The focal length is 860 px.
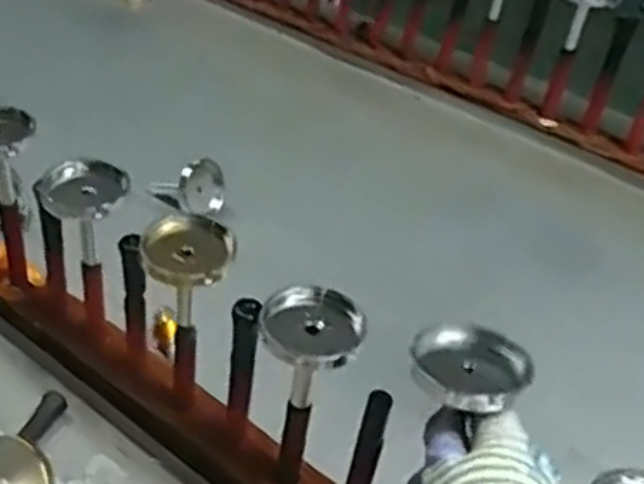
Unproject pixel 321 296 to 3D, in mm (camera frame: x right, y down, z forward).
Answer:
(-1, 35, 554)

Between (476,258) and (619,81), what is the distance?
10.59 inches

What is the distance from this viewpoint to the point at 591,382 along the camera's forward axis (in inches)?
32.18

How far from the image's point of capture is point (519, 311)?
89.1 cm

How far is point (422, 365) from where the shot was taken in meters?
0.497

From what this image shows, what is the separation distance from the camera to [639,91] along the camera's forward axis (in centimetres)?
102.6

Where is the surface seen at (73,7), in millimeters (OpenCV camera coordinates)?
(-389, -368, 1315)

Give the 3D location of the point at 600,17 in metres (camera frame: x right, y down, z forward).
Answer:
(0.302, -0.247, 1.015)

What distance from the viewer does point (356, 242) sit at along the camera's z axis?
962 millimetres

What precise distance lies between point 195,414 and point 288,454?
108mm

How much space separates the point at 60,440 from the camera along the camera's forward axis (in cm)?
65.1

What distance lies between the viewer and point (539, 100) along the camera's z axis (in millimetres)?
1090

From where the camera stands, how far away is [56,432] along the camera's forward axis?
2.159ft

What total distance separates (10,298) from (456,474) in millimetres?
494

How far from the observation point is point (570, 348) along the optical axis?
850 millimetres

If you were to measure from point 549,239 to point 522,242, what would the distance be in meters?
0.030
